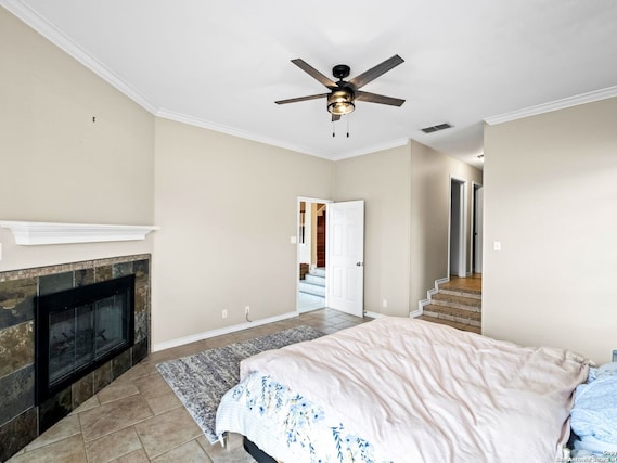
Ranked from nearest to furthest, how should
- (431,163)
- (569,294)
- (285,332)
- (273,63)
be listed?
(273,63), (569,294), (285,332), (431,163)

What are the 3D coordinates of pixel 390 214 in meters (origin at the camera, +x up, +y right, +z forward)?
(0.29, 1.34, 4.74)

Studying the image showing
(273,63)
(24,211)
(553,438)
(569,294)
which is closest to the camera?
(553,438)

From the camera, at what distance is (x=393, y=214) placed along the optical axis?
186 inches

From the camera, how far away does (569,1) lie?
186 centimetres

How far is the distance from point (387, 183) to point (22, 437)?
4.85 meters

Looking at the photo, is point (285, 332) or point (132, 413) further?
point (285, 332)

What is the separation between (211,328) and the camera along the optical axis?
3.90 meters

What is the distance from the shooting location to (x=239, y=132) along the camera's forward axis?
4142mm

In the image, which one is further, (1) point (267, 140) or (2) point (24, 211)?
(1) point (267, 140)

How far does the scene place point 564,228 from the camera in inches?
127

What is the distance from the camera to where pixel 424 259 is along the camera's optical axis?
16.0 ft

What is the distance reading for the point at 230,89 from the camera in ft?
9.72

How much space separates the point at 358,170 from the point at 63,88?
412 cm

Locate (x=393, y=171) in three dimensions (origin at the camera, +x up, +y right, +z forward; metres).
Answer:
(0.97, 1.36, 4.70)

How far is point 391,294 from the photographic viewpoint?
472 cm

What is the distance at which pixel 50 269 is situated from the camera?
6.99ft

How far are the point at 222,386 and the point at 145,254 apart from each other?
1691 mm

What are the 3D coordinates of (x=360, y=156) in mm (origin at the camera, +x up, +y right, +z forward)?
(1344, 922, 5181)

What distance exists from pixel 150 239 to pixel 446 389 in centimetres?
324

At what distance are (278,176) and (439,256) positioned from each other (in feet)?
10.6

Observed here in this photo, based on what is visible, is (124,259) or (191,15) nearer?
(191,15)

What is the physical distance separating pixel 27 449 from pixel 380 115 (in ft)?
14.4
